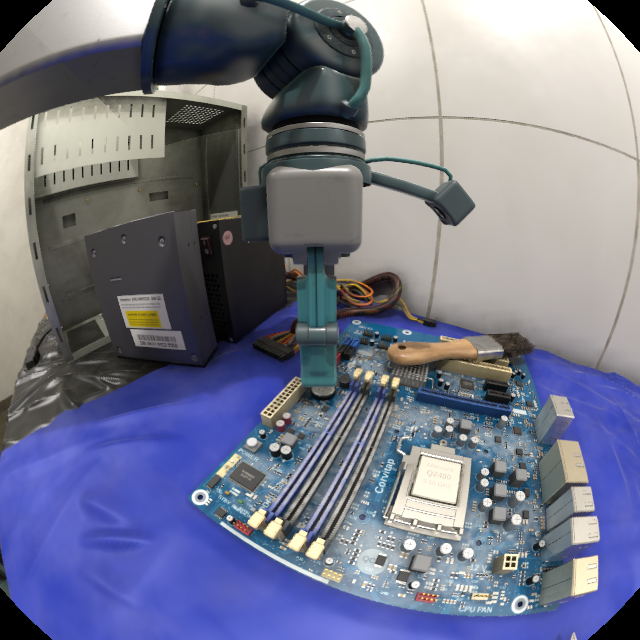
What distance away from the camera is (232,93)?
42.3cm

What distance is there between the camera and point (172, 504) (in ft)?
0.368

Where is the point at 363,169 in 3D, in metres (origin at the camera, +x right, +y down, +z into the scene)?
(0.024, -0.084, 0.122)

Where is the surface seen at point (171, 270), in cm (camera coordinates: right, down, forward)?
(-14.0, -4.7, 20.6)

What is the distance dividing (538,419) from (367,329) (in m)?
0.231

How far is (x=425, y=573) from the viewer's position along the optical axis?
75 millimetres

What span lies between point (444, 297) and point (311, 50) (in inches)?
13.19

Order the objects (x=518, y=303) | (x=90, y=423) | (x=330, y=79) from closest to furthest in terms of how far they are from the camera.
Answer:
(x=330, y=79), (x=90, y=423), (x=518, y=303)

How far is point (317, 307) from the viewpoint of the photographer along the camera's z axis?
0.149 meters

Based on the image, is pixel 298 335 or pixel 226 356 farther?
pixel 226 356

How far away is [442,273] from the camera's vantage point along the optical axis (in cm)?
32.4

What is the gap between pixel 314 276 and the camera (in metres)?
0.142

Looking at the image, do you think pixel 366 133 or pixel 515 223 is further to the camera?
pixel 366 133

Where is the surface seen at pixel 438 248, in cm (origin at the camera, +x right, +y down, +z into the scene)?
(16.6, -10.0, 31.5)

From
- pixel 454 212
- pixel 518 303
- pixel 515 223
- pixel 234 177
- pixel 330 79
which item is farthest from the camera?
pixel 234 177

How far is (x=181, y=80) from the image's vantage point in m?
0.078

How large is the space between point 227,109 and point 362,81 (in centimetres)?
48.4

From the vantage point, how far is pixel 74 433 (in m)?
0.139

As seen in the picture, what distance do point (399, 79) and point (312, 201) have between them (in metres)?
0.335

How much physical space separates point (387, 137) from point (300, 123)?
0.889ft

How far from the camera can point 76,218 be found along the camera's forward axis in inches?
11.78

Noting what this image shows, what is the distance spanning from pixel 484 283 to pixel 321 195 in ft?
0.922

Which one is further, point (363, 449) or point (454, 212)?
point (363, 449)
